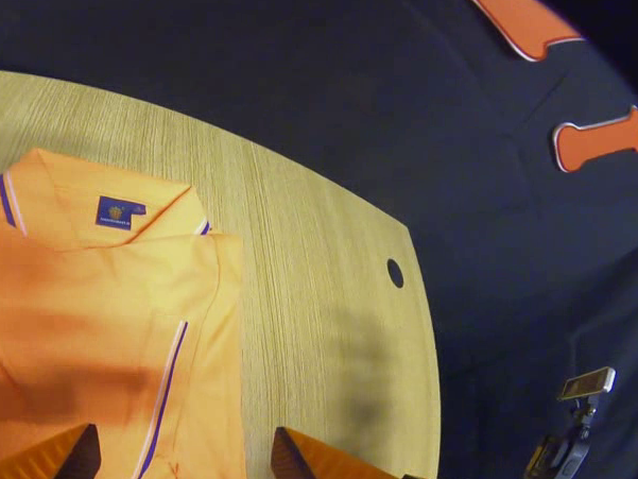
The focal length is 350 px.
Say the depth of the spot at <298, 185>.
A) 178.2 centimeters
B) 45.8 centimeters
C) 23.2 centimeters
D) 90.3 centimeters
B)
Please give distance of the spot at <31, 67> from the orange polo shirt at <89, 331>.
A) 32.8 centimeters
B) 22.3 centimeters
C) 48.4 centimeters
D) 15.1 centimeters
A)
Which is nearer in depth, the spot at <165, 127> or the orange polo shirt at <89, 331>?
A) the orange polo shirt at <89, 331>
B) the spot at <165, 127>
A)
depth check: the spot at <239, 376> beyond the spot at <4, 368>?
A) No
B) Yes
B)
What is the distance between the camera and the spot at <345, 65>?
A) 16.6 centimeters
B) 32.7 centimeters
C) 23.3 centimeters
D) 11.9 centimeters
B)
distance camera the spot at <31, 67>
A) 15.5 centimeters
B) 22.4 centimeters
C) 46.6 centimeters
D) 32.3 centimeters
B)
